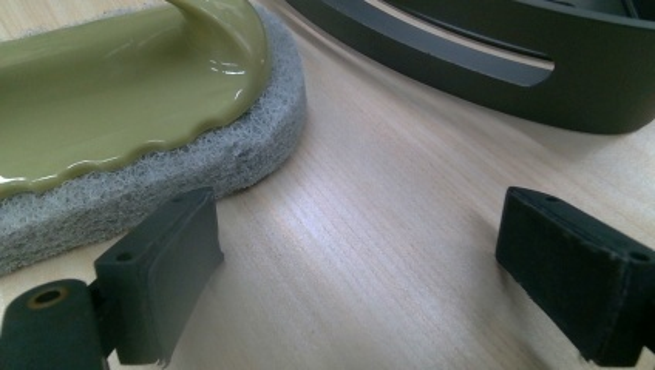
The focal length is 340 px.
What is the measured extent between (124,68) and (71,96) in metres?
0.02

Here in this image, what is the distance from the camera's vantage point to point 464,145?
0.12m

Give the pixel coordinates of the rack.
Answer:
(495, 53)

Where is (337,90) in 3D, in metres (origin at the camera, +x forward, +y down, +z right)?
(0.132, -0.037, 0.004)

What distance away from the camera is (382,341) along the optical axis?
0.09 m

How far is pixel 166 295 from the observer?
64 mm

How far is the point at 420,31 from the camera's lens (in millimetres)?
142

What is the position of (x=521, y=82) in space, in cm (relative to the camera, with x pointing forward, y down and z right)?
(11.3, -3.5, 6.6)

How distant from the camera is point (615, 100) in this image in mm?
108

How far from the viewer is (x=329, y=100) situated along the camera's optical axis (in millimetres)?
129

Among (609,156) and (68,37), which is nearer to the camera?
(68,37)

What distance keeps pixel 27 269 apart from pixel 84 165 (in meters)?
0.04

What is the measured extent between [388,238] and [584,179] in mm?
70

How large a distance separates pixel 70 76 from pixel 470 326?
0.425 ft

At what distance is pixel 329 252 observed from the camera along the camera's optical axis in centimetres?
10.2

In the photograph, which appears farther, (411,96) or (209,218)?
(411,96)

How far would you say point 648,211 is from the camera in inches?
4.15
